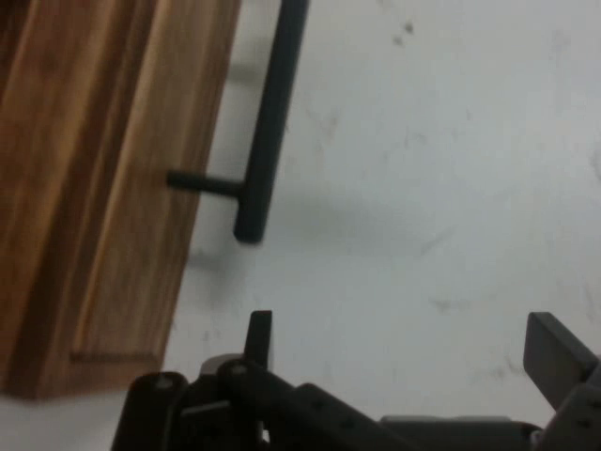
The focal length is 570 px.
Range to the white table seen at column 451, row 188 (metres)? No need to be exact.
About 0.37 m
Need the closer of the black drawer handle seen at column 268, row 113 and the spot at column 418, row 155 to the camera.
The black drawer handle seen at column 268, row 113
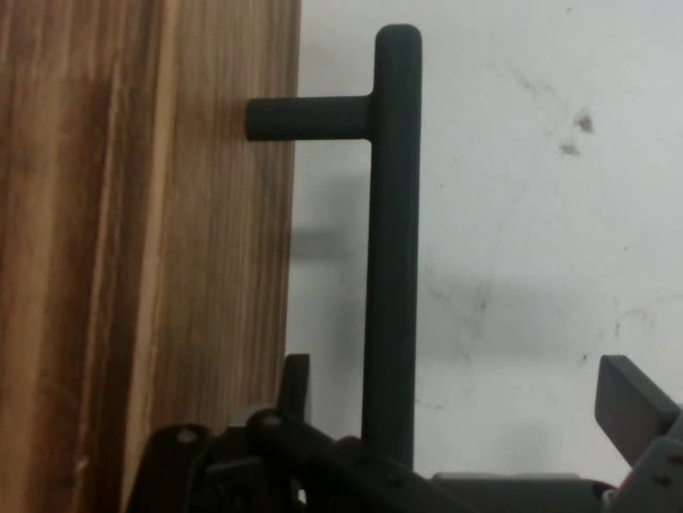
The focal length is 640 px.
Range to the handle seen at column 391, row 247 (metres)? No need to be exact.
About 0.20 m
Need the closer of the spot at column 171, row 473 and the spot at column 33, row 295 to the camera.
The spot at column 171, row 473
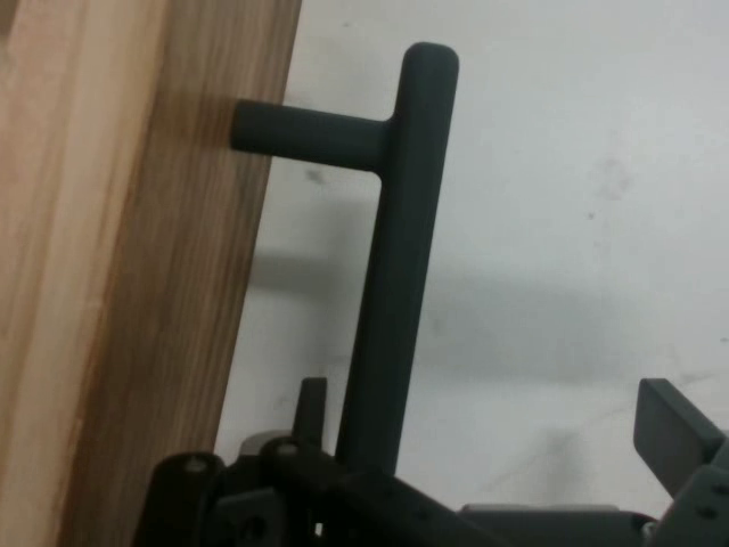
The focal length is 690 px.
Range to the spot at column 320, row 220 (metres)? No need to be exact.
About 0.26 m
